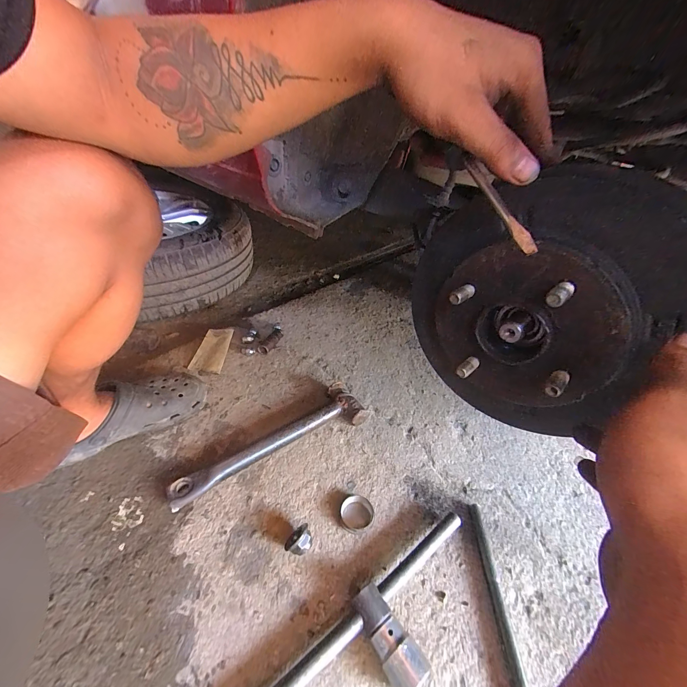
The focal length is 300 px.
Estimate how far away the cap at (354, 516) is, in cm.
46.1
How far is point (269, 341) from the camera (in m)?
0.725
